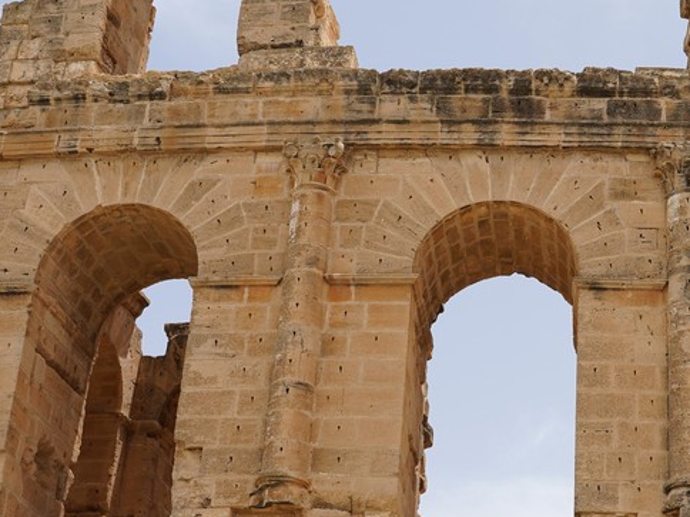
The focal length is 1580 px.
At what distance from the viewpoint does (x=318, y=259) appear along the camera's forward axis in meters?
12.8

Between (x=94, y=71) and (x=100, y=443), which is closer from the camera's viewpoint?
(x=94, y=71)

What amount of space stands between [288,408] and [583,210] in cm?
290

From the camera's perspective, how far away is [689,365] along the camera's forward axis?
38.8 feet

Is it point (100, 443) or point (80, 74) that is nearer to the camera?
point (80, 74)

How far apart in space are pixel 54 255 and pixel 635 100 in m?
5.08

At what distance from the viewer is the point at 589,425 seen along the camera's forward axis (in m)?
12.0

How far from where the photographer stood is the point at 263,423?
12397 millimetres

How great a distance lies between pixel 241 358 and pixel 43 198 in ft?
7.91

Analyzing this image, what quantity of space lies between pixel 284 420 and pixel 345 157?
244 centimetres

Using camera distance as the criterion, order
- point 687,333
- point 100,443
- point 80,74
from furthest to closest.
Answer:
point 100,443 > point 80,74 > point 687,333

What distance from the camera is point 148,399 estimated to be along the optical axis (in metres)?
18.1

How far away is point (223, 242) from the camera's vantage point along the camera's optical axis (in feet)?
43.4

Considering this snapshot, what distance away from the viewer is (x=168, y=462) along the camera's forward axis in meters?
18.1

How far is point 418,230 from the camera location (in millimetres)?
12945

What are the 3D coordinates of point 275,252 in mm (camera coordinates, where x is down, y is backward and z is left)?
(-48, -13062, 556)

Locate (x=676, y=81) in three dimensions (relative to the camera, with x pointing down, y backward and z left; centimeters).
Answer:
(-151, -1323, -282)

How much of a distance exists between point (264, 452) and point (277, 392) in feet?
1.53

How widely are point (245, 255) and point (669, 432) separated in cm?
376

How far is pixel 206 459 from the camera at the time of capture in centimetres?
1238

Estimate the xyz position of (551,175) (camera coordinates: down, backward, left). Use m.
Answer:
(-0.69, -13.00, -1.70)

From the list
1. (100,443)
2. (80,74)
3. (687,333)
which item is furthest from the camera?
(100,443)

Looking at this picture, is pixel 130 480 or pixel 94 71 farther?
pixel 130 480
